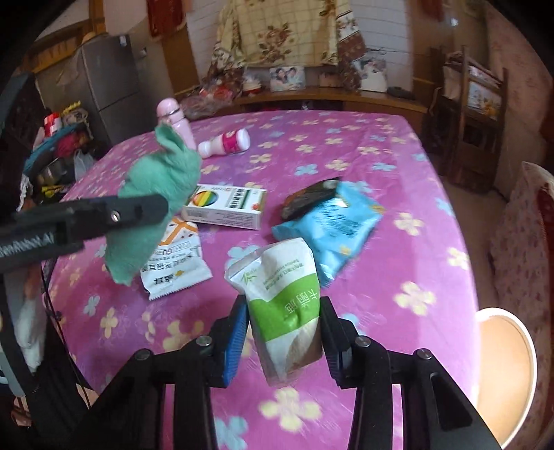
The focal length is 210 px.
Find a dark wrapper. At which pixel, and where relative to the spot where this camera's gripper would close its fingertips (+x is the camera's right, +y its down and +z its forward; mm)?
[308,199], offset (29, -84, 91)

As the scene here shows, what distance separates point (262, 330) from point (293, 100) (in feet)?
5.012

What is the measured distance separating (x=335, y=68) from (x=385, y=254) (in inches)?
62.51

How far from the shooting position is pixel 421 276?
0.616 ft

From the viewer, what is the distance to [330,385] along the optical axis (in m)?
0.138

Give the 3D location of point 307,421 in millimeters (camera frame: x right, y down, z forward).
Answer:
(21, 135, 120)

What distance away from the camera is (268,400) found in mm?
135

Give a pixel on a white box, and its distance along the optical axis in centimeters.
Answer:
[227,208], 24.5 centimeters

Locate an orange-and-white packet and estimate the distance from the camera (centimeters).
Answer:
(175, 267), 22.2 centimeters

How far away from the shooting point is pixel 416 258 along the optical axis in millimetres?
204

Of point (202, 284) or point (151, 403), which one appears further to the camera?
point (202, 284)

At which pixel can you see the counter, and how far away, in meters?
(398, 194), 0.278 meters

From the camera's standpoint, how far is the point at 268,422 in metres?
0.122

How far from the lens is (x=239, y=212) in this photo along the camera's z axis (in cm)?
24.5

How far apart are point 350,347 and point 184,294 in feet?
0.629

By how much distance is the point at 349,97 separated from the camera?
3.466ft

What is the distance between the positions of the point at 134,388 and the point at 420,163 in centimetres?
48.7

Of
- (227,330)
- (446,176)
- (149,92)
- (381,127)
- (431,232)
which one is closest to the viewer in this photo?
(227,330)

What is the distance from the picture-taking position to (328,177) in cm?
32.3

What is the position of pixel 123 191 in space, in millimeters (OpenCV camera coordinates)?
(-105, -36, 111)

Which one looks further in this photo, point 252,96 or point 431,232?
point 252,96

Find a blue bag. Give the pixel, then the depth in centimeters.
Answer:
(329,228), 21.4 centimeters

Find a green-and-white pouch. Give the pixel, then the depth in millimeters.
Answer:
(287, 305), 103 millimeters
